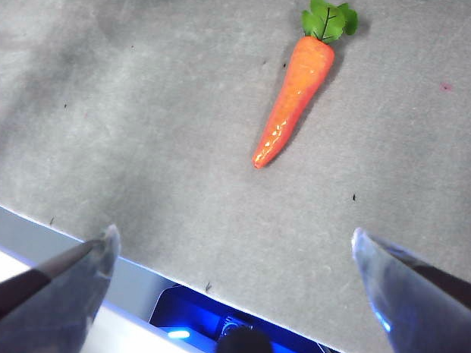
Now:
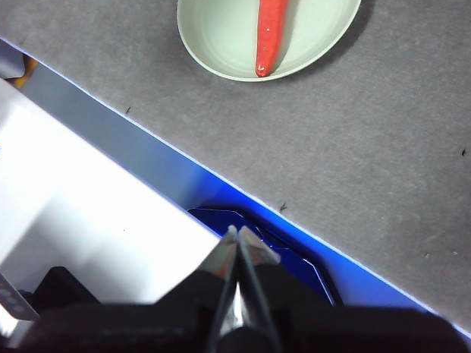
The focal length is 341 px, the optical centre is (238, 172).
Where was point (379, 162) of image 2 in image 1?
[284, 222]
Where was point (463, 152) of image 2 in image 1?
[353, 198]
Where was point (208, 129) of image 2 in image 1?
[127, 223]
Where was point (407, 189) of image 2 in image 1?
[314, 243]
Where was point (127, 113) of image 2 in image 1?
[51, 224]
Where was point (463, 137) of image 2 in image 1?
[349, 183]
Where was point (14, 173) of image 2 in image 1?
out of view
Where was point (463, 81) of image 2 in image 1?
[338, 133]
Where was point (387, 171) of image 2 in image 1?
[293, 230]
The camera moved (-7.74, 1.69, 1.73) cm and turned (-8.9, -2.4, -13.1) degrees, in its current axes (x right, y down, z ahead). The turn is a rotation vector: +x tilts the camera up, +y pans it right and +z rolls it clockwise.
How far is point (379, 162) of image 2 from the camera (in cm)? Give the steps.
In image 1: (284, 222)
Lens distortion: small
Without the rotation = (284, 222) rotated by (8.9, 2.4, 13.1) degrees = (291, 180)
Disparity in x = 291 - 379 = -88 px
Pixels from centre = 291 - 238 = 53 px
Depth = (focal length * move right - pixels from centre * move ahead) / disparity = (341 * (-7.74) - 53 * 1.73) / (-88) = (-2639.34 - 91.69) / (-88) = -2731.03 / (-88) = 31.0 cm
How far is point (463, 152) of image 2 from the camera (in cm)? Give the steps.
In image 1: (353, 198)
Lens distortion: small
Without the rotation = (353, 198) rotated by (8.9, 2.4, 13.1) degrees = (365, 173)
Disparity in x = 365 - 463 = -98 px
Pixels from centre = 365 - 238 = 127 px
Depth = (focal length * move right - pixels from centre * move ahead) / disparity = (341 * (-7.74) - 127 * 1.73) / (-98) = (-2639.34 - 219.71) / (-98) = -2859.05 / (-98) = 29.2 cm
